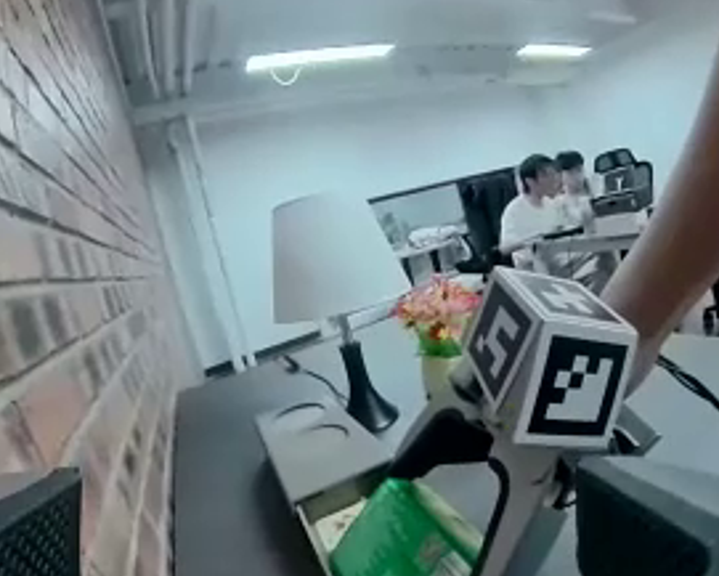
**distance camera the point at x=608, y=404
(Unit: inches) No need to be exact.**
8 inches

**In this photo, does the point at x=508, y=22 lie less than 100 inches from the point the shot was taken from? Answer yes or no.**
no

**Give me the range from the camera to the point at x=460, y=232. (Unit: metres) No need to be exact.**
3.63 metres

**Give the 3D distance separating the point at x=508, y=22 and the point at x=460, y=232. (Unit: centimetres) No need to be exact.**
234 centimetres

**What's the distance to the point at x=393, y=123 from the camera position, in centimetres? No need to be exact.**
453 centimetres

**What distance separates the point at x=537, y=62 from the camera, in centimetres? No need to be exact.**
465 centimetres

